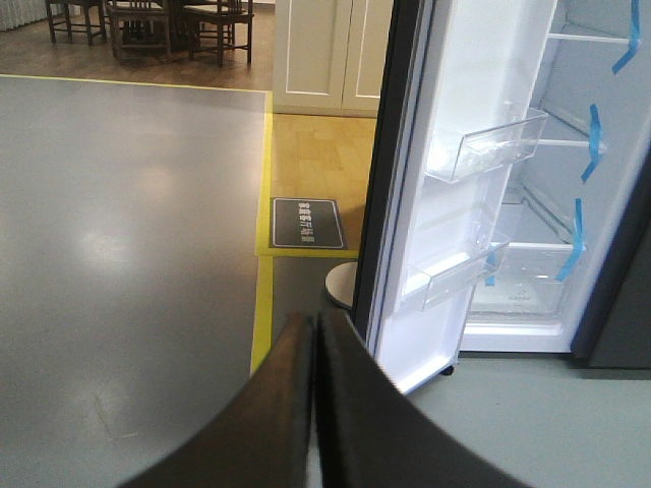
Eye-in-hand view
Between the spot at x=107, y=342 and the spot at x=469, y=264, what's closest to the camera?
A: the spot at x=469, y=264
B: the spot at x=107, y=342
=> A: the spot at x=469, y=264
How long would a straight line from the spot at x=505, y=390 to the spot at x=80, y=389 be?
A: 9.96m
B: 4.77m
C: 1.09m
D: 2.28m
=> C: 1.09m
Report the depth value at the spot at x=80, y=389.
A: 0.81m
B: 0.51m
C: 0.32m
D: 1.28m
=> D: 1.28m
depth of the spot at x=505, y=390
A: 1.34m
B: 2.72m
C: 1.91m
=> A: 1.34m
If I'm looking through this camera, how far away is the spot at x=501, y=182?
A: 1.06m
B: 0.62m
C: 0.37m
D: 0.21m
=> A: 1.06m
Would you say the spot at x=302, y=353 or the spot at x=260, y=185 is farther from the camera?
A: the spot at x=302, y=353
B: the spot at x=260, y=185
=> B: the spot at x=260, y=185
